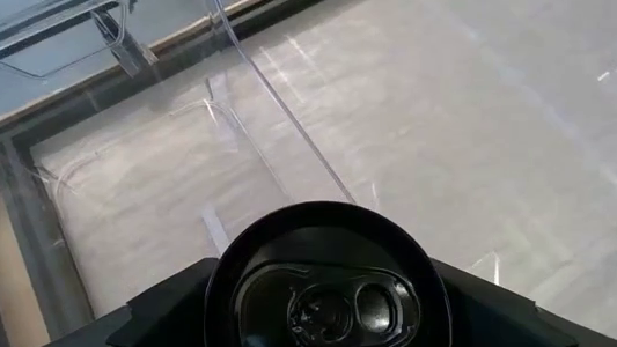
Find: distance between gripper tips and the soda can at (328, 305). (Unit: centimeters) Use a full sentence.
=> The distance from the fingertips to the soda can at (328, 305) is 2.4 centimeters.
